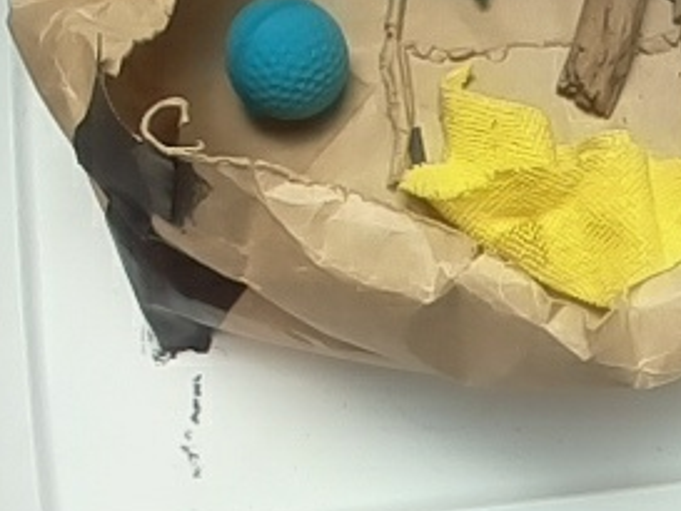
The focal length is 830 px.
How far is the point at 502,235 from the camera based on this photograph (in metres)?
0.274

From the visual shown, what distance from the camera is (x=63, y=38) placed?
22.2 cm

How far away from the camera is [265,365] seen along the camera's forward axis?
12.32 inches

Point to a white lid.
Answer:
[537,472]

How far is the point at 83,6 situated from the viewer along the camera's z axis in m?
0.228

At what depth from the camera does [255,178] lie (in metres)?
0.204
